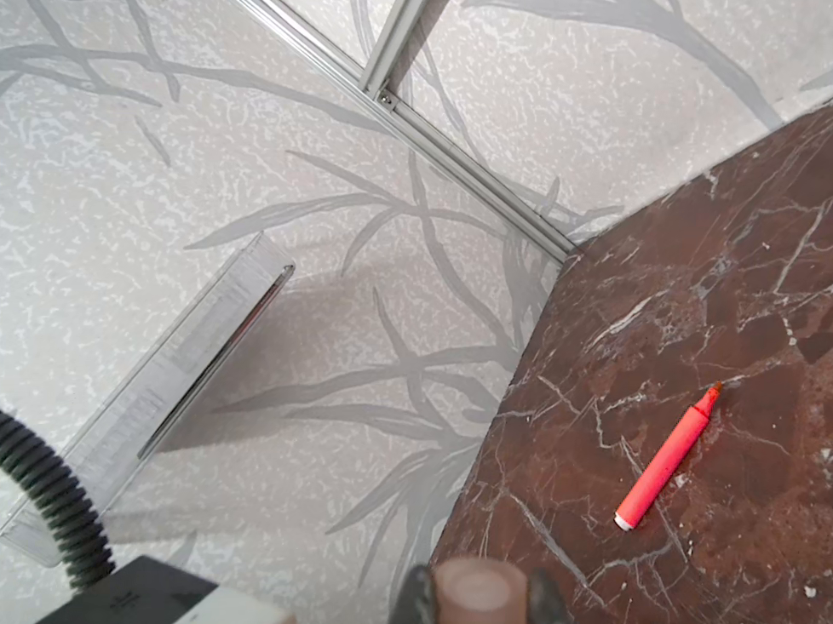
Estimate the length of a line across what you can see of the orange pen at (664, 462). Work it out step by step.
Physical span ≈ 12.2 cm
Endpoints: (620, 526), (719, 385)
Apparent span = √((719 - 620)² + (526 - 385)²) = 172 px
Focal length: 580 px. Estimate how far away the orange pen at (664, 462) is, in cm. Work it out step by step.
Depth = focal length · physical span / apparent span = 580 · 12.2 / 172 = 41.1 cm
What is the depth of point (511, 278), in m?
0.919
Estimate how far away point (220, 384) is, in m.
0.708
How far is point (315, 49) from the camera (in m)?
0.856
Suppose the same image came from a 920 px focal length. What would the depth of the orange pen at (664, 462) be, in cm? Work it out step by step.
Depth = focal length · physical span / apparent span = 920 · 12.2 / 172 = 65.3 cm
